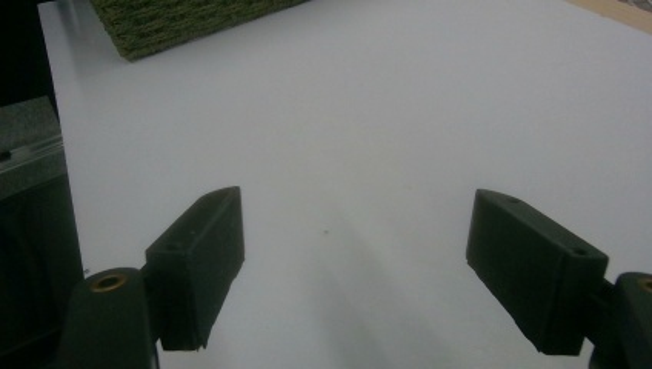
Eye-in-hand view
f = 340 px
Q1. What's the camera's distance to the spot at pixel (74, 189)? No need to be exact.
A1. Around 23 centimeters.

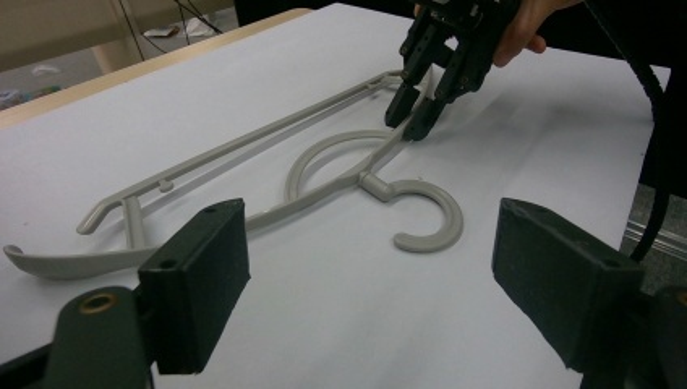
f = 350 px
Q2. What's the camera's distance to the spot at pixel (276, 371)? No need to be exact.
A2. Around 18 centimeters.

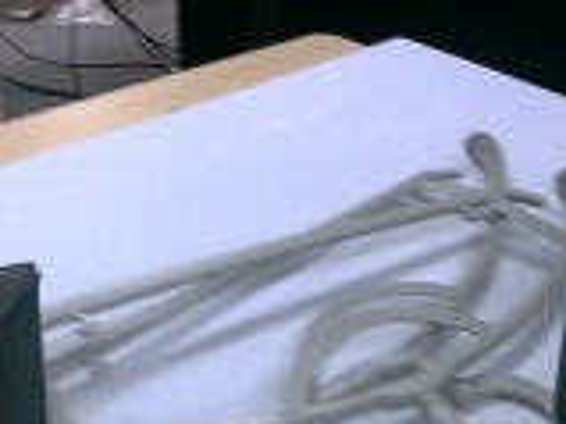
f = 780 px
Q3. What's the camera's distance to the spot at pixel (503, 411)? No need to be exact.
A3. Around 35 centimeters.

